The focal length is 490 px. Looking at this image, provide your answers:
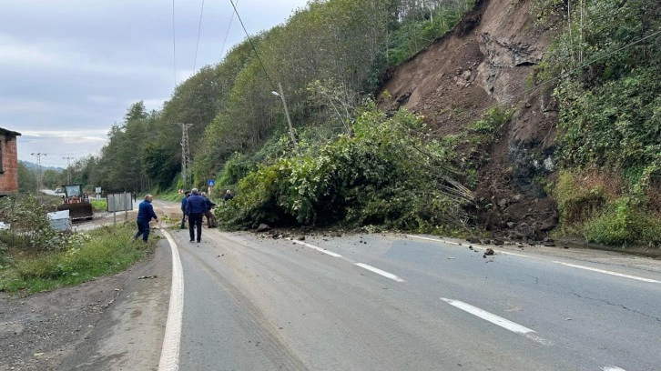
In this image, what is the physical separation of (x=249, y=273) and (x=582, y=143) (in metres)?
9.68

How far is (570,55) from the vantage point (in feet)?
48.0

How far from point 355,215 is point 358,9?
884 inches

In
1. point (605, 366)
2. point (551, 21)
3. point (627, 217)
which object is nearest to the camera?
point (605, 366)

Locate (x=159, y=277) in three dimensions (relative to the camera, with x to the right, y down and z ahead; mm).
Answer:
(-3067, 1660, 8789)

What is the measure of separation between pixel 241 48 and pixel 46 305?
5990cm

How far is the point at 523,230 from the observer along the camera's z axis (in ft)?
41.3

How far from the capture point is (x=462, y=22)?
27984 mm

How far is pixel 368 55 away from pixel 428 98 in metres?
10.6

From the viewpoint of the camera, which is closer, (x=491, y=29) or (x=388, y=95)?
(x=491, y=29)

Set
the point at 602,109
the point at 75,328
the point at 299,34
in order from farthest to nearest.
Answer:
the point at 299,34
the point at 602,109
the point at 75,328

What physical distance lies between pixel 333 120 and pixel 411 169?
14009 millimetres

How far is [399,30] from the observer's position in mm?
35906

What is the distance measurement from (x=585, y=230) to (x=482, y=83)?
1340 cm

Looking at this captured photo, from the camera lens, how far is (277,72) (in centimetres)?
4094

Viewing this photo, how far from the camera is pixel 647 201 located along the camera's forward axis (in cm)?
1030

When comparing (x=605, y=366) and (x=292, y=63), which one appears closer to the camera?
(x=605, y=366)

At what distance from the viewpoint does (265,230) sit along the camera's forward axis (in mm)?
16797

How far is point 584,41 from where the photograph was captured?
1410 centimetres

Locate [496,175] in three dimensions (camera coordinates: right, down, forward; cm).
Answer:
(546, -31, 1606)

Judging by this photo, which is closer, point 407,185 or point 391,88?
point 407,185

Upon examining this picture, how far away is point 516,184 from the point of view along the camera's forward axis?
600 inches

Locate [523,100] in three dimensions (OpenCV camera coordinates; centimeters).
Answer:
(683, -302, 1736)
